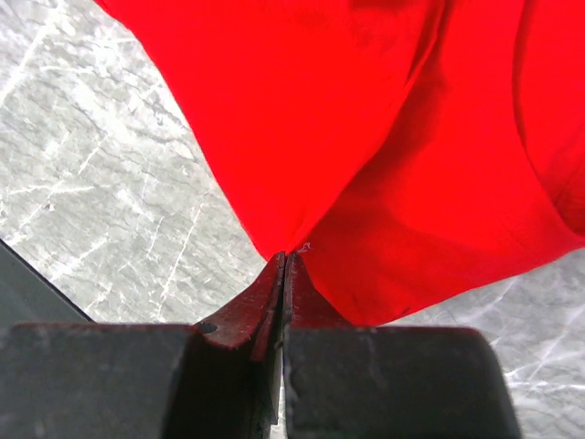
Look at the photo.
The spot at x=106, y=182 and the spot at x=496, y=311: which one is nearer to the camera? the spot at x=496, y=311
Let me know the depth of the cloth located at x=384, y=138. 6.6 inches
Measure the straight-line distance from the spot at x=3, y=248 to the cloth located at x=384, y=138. 13.6 inches
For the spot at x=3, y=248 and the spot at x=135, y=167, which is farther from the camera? the spot at x=3, y=248
